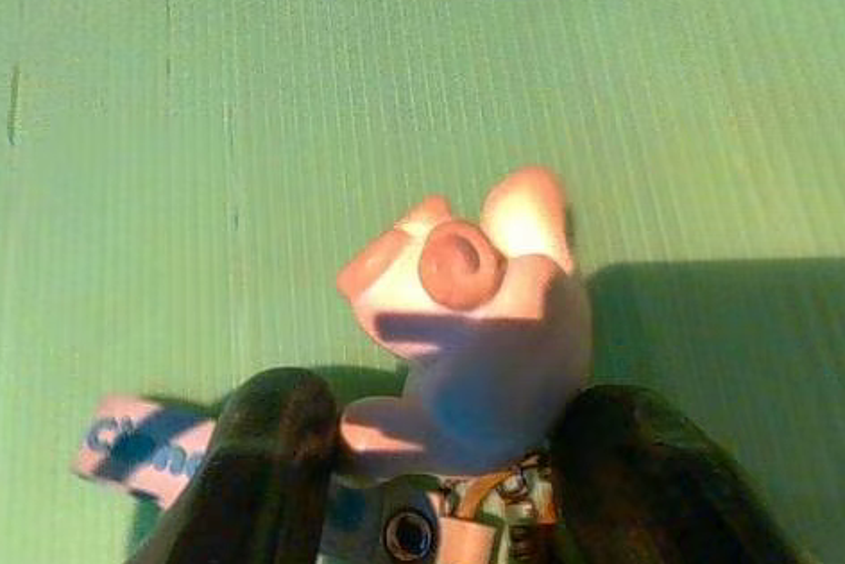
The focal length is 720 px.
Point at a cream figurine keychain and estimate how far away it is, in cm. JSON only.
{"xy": [478, 303], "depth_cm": 9.5}
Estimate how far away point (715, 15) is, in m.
0.123
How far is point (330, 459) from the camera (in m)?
0.101
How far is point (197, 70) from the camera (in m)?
0.146
